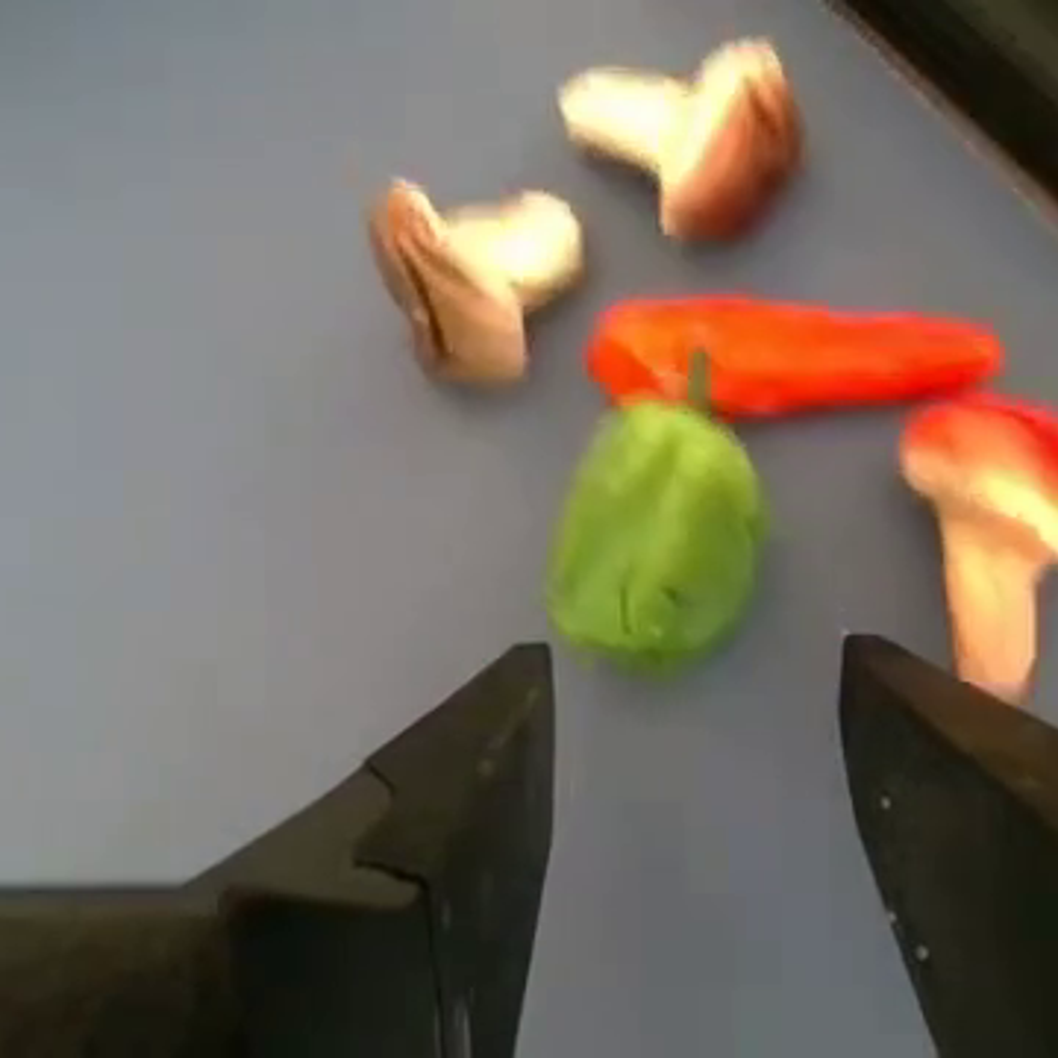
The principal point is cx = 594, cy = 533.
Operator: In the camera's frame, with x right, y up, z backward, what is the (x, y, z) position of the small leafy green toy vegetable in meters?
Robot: (0.008, 0.002, -0.114)
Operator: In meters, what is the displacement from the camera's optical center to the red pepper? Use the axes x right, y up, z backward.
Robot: (0.028, 0.024, -0.131)
